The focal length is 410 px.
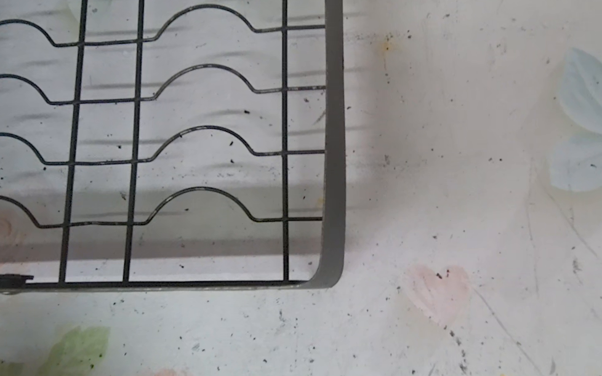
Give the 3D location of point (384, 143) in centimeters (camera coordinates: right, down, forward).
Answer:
(5.3, -2.5, 25.1)

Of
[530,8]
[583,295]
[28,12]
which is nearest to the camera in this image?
[583,295]

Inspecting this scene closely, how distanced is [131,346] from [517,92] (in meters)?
0.27

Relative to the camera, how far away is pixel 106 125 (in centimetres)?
29.2

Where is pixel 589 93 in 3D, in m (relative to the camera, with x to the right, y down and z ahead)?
(0.174, -0.053, 0.226)

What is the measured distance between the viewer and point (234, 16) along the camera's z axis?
28.6 centimetres

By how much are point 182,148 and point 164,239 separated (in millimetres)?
53

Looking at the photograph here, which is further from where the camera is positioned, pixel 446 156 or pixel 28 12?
pixel 28 12

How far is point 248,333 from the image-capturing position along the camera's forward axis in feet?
0.81

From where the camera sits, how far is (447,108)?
0.25m

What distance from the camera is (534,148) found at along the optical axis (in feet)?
0.75

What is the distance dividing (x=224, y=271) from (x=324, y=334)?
0.07 m

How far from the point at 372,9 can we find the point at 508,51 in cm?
9.0

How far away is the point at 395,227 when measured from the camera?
0.24 m

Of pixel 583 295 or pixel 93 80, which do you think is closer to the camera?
pixel 583 295

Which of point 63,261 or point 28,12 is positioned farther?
point 28,12

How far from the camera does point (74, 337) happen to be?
27.5 cm

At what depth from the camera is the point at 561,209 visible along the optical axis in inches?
8.52

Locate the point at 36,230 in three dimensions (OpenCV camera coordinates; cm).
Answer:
(-16.1, 2.7, 29.4)

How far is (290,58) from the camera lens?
0.901 feet

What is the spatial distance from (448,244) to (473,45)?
0.12 meters

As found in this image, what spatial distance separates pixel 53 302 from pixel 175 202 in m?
0.10

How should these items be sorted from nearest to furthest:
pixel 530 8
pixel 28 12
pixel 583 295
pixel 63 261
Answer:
pixel 583 295
pixel 530 8
pixel 63 261
pixel 28 12
